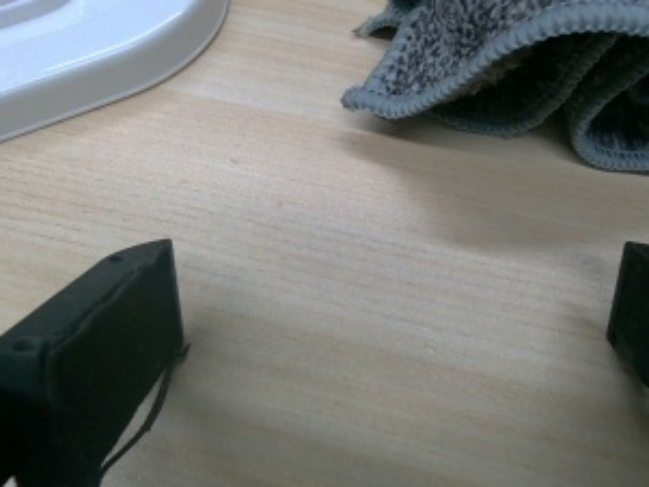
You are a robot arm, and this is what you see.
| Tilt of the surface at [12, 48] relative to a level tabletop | 1° |
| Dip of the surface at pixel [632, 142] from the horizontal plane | 19° |
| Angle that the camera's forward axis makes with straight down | 26° |
